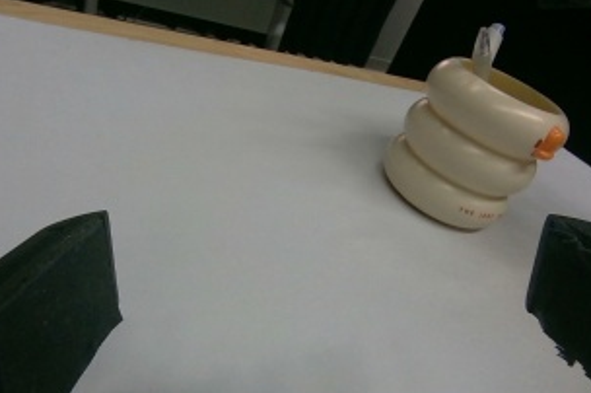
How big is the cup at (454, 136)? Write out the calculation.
True size ≈ 9.7 cm
Opposite edges: (408, 110), (530, 180)
Size in the image = √((530 - 408)² + (180 - 110)²) = 141 px
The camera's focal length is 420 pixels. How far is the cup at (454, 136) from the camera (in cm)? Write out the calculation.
Distance = focal length · true size / size in the image = 420 · 9.7 / 141 = 28.9 cm
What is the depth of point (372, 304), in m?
0.224
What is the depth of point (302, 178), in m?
0.296
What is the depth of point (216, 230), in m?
0.225
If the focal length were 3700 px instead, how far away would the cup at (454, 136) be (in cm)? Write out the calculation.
Distance = focal length · true size / size in the image = 3700 · 9.7 / 141 = 254.5 cm
